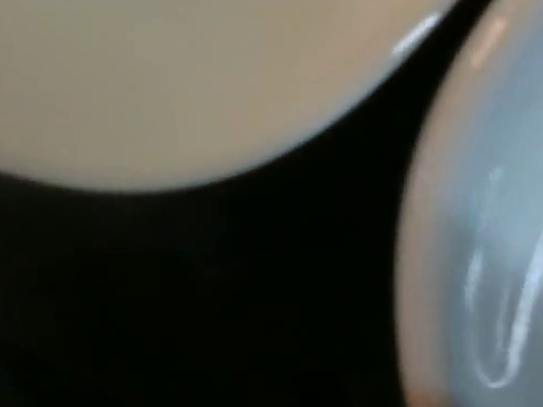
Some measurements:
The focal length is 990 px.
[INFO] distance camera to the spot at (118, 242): 4.8 inches.
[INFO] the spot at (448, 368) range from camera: 4.1 inches.
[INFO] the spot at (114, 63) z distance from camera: 3.8 inches.
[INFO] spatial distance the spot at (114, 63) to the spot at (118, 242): 1.3 inches.
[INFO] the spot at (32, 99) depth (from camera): 3.7 inches.
